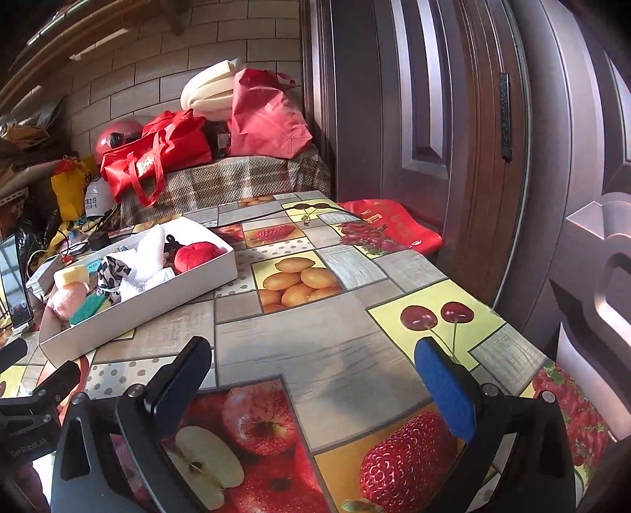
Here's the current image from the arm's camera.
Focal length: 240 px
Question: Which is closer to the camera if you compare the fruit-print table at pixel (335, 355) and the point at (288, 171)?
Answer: The fruit-print table at pixel (335, 355), it seems.

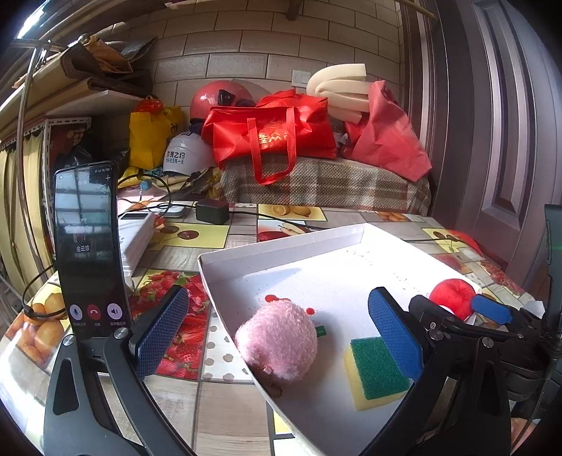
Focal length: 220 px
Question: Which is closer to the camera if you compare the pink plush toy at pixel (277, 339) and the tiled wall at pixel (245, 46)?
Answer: The pink plush toy, it seems.

